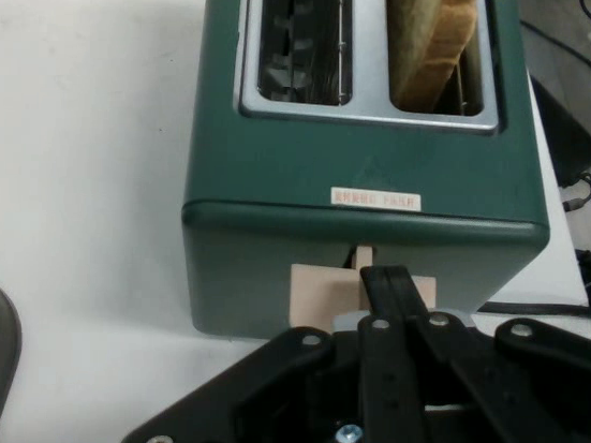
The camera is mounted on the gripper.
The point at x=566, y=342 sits 0.142 m from the camera.
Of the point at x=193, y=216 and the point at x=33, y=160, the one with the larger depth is the point at x=33, y=160.
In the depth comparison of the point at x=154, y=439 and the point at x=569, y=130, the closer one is the point at x=154, y=439.
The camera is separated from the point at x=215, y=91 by 0.239 m.
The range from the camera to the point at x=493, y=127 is 0.238 m.
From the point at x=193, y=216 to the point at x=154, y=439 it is 0.118 m.
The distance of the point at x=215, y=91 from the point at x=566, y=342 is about 0.150 m.
